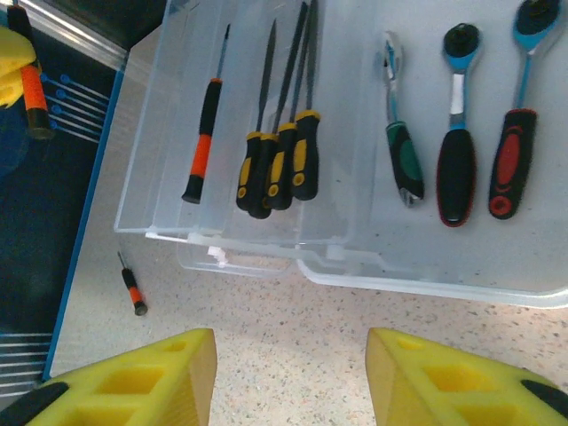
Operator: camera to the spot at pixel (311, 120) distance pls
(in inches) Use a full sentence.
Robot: The estimated depth of the spot at pixel (311, 120) from the camera is 9.0 inches.
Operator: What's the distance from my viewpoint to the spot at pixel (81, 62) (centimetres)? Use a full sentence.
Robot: From the viewpoint of this photo, the spot at pixel (81, 62) is 77.9 centimetres away.
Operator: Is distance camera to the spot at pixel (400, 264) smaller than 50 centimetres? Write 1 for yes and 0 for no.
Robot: 1
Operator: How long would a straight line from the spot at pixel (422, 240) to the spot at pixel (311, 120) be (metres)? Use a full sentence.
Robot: distance from the spot at pixel (422, 240) to the spot at pixel (311, 120) is roughly 0.114 metres
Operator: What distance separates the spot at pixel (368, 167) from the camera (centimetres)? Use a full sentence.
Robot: The spot at pixel (368, 167) appears at a camera distance of 28.8 centimetres.
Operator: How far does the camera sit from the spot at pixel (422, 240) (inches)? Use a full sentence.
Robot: The spot at pixel (422, 240) appears at a camera distance of 9.6 inches.
